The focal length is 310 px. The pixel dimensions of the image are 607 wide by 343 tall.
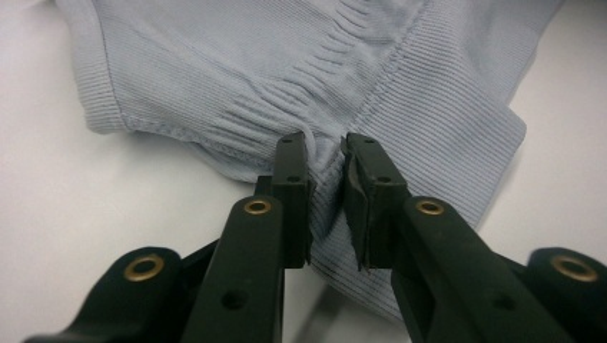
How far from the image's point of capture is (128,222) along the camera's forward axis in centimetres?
11.0

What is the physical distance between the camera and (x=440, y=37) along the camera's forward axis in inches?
4.11

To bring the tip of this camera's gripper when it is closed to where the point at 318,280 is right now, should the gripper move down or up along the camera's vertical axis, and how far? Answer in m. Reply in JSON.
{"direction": "down", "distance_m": 0.031}

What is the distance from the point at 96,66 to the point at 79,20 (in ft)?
0.087

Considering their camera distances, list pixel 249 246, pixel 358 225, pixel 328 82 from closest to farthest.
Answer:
pixel 249 246, pixel 358 225, pixel 328 82

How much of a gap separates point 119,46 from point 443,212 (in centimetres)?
11.8

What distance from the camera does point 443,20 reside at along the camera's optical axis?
106 mm

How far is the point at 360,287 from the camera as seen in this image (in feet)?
0.287

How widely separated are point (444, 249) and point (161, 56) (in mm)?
106

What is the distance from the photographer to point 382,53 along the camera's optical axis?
0.105 meters

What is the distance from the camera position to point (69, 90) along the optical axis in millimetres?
137

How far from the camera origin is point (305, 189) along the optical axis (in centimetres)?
7.6

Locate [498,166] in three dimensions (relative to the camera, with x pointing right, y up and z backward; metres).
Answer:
(0.064, 0.002, -0.100)

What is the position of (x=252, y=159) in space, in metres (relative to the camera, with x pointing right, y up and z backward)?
(-0.017, 0.004, -0.106)

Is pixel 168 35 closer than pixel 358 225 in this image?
No

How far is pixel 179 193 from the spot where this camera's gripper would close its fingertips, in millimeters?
56

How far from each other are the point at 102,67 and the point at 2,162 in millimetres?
60

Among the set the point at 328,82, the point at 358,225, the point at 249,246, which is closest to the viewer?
the point at 249,246

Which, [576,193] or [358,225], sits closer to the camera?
[358,225]

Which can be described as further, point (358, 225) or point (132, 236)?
point (132, 236)

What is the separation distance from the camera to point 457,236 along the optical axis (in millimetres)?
63

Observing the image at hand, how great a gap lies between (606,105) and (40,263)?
0.229 metres

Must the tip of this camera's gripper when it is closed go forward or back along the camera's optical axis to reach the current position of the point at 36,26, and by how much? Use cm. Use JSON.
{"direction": "forward", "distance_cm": 4.5}

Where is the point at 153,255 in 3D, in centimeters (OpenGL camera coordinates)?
(-3.0, -1.7, -6.2)

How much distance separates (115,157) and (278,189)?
0.082m

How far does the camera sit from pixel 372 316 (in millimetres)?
89

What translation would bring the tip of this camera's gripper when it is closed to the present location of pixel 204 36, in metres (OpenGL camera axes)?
(-0.046, 0.052, -0.002)
